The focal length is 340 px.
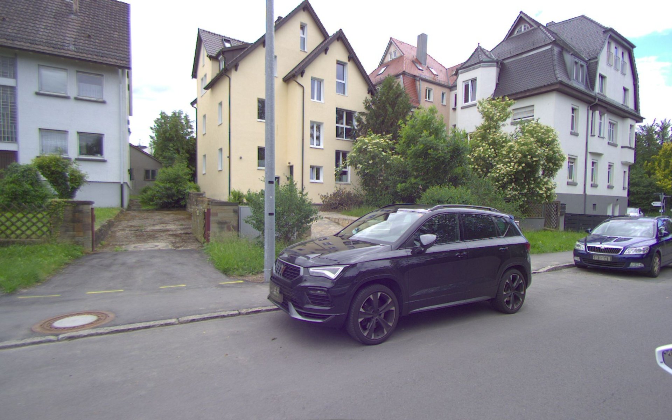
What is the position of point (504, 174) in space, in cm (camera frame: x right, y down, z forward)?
(874, -192, 1820)

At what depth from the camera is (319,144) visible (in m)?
23.4

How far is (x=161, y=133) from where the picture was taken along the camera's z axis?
3129cm

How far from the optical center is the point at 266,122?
22.0 feet

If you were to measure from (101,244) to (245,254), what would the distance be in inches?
179

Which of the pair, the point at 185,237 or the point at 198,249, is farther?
the point at 185,237

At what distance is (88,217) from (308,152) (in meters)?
15.1

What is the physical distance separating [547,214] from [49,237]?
24.6m

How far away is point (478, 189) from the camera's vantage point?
14321 millimetres

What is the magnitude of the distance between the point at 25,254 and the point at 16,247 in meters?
1.05

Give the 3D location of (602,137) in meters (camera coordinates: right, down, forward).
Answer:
(20.80, -5.71, 27.17)

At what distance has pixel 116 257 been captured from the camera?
7.86 meters

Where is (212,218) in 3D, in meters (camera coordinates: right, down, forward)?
(-3.79, 0.17, 10.41)

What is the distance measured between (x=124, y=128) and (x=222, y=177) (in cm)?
646

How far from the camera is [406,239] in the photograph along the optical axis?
14.2 feet

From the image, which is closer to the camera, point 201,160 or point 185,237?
point 185,237

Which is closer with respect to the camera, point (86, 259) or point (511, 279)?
point (511, 279)

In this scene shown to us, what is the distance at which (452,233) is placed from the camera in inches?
198

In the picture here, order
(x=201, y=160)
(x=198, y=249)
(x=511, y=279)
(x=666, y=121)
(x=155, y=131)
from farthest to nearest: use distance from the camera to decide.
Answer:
(x=666, y=121) > (x=155, y=131) > (x=201, y=160) > (x=198, y=249) > (x=511, y=279)

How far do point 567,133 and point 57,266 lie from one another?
2797cm

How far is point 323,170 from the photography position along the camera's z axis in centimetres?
2366

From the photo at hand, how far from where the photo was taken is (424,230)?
171 inches

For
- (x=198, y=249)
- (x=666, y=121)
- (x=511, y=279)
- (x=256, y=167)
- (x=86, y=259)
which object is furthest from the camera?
(x=666, y=121)
